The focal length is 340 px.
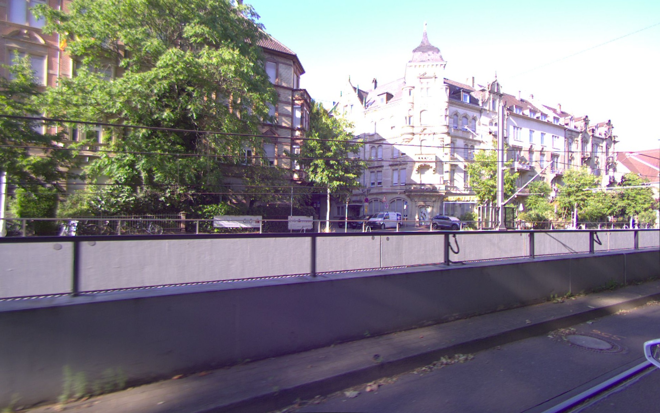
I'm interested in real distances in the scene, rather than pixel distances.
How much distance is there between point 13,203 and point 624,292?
83.2 feet

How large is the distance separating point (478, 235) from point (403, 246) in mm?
4996

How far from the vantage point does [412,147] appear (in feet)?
139

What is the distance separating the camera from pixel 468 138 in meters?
45.2

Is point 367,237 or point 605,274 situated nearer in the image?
point 605,274

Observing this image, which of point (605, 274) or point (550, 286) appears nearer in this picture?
point (550, 286)

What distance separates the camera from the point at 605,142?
65491 millimetres

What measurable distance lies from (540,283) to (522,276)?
54 cm

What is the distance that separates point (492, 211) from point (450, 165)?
26953mm

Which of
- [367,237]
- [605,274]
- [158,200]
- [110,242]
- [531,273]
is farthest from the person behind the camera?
[158,200]

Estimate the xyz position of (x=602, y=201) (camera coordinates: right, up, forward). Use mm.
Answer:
(41294, 1071, 51831)

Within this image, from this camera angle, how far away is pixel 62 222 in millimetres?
16593

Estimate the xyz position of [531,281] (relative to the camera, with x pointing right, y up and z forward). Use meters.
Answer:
(3.10, -1.09, 5.27)

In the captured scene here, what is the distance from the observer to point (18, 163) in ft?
47.1

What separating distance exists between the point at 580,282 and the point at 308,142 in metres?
17.3

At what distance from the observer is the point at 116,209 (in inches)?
818

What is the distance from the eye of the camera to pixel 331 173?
22352mm

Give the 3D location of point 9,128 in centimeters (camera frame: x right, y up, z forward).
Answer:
(-1444, 345, 1510)

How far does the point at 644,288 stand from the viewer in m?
6.31

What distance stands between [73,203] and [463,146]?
4191cm

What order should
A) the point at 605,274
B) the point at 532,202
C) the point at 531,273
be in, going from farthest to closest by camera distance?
the point at 532,202 → the point at 605,274 → the point at 531,273

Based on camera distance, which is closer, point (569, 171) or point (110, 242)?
point (110, 242)

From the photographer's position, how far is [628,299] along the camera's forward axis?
19.2ft
